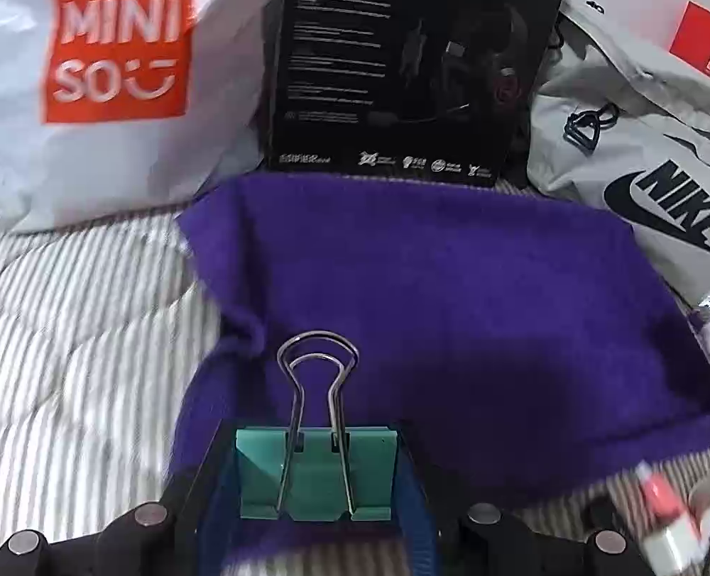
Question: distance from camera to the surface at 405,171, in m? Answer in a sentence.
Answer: The surface at 405,171 appears at a camera distance of 0.366 m.

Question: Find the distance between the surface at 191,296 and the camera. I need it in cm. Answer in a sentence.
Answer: In camera coordinates, the surface at 191,296 has a depth of 24.9 cm.

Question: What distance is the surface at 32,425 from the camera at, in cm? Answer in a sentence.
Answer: From the lens, the surface at 32,425 is about 17.3 cm away.

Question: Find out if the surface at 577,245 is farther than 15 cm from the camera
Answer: yes

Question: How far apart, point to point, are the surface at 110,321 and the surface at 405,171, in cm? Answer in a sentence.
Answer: From the surface at 110,321 to the surface at 405,171 it is 26.2 cm.

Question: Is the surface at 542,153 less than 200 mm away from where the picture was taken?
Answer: no

